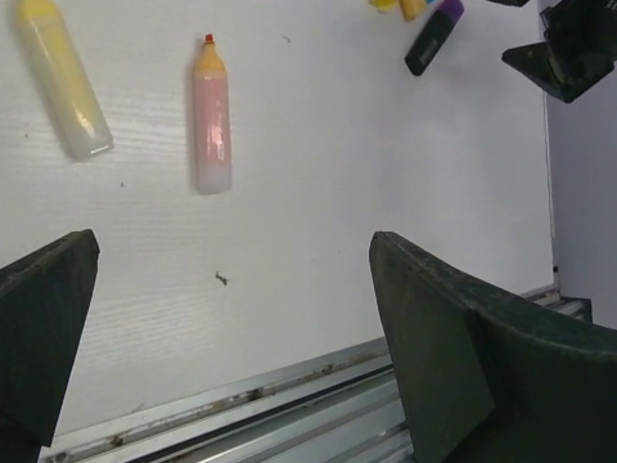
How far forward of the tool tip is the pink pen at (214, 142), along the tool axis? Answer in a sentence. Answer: Along the gripper's pointing direction, the pink pen at (214, 142) lies ahead of the fingertips by 14.4 cm.
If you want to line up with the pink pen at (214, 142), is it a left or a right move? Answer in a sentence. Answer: Aligning the TCP with the pink pen at (214, 142) requires a shift to the left.
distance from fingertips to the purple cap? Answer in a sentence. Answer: The gap from the gripper tips to the purple cap is around 44.7 cm.
